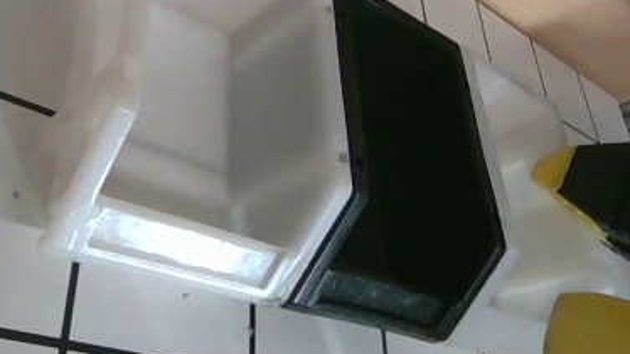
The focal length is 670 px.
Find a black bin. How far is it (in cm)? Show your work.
Position in the image: (413, 179)
Edge pixels: (387, 330), (430, 28)
Size in pixels = sqrt((430 - 387)^2 + (330 - 28)^2) = 305 px
Real size: about 18.1 cm
Distance from the camera = focal length * real size / size in pixels = 670 * 18.1 / 305 = 39.8 cm
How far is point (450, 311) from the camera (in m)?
0.36
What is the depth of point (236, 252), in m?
0.29
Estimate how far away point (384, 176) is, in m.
0.44
